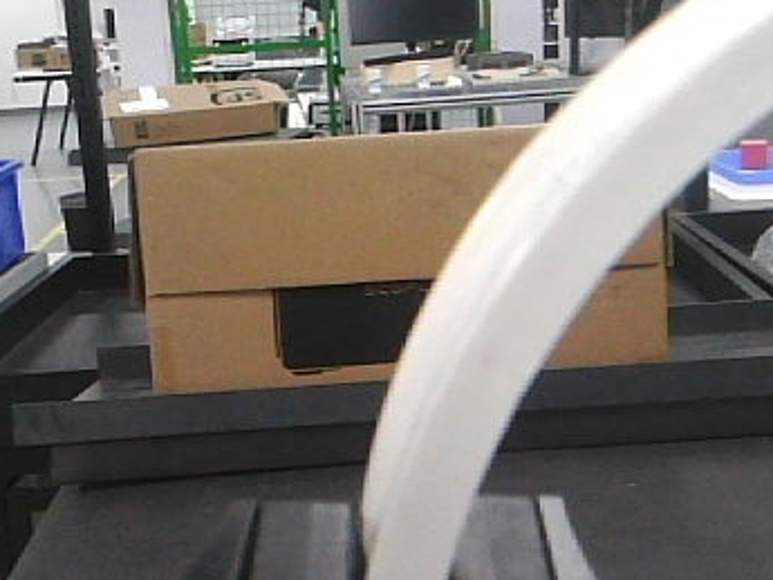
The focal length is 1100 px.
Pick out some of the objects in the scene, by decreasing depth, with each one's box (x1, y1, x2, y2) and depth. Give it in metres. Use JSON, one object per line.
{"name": "red box", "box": [739, 139, 771, 170], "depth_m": 2.397}
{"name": "large cardboard box", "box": [132, 128, 668, 392], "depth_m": 0.964}

